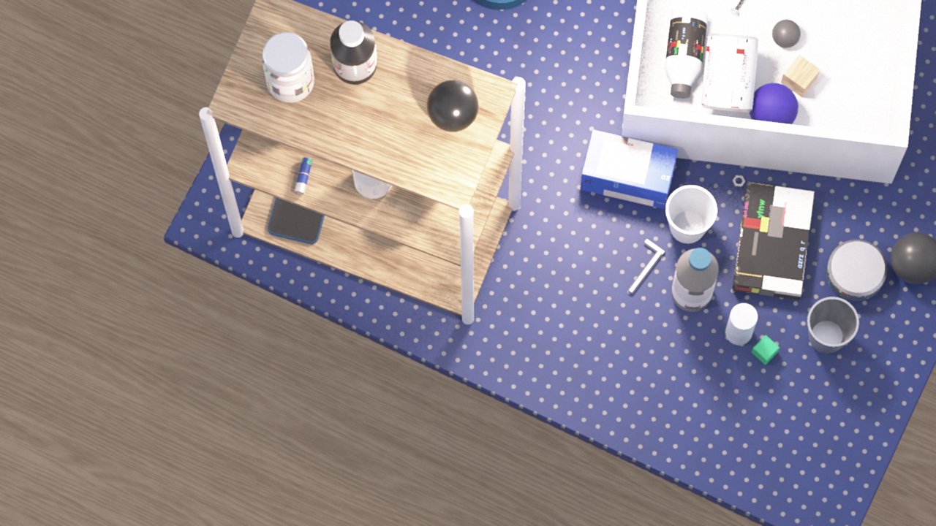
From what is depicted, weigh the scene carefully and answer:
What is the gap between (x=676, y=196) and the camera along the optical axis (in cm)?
432.6

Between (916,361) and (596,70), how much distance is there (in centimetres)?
63.6

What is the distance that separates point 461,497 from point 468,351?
2.756 ft

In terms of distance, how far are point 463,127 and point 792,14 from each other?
0.828 meters

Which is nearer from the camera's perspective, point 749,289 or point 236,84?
point 236,84

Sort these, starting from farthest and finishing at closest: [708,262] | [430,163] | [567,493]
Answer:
[567,493], [708,262], [430,163]

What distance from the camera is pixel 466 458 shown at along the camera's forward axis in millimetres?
5149

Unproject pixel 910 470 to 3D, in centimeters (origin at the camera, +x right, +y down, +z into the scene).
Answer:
(75.5, 35.3, 514.0)

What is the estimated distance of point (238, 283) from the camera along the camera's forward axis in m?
5.237

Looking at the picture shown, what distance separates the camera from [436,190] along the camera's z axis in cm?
384.9

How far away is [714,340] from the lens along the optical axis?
14.234 feet

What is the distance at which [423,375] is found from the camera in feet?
17.027

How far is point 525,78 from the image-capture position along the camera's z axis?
445.1cm

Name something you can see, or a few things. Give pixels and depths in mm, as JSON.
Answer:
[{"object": "cup", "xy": [831, 324], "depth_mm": 4340}, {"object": "battery", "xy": [303, 175], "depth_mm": 4113}]

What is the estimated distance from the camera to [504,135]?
442.6cm

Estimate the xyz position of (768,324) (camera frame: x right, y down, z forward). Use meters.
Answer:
(0.432, 0.088, 4.345)

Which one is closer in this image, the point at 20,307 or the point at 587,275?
the point at 587,275

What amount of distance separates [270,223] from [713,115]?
0.668m
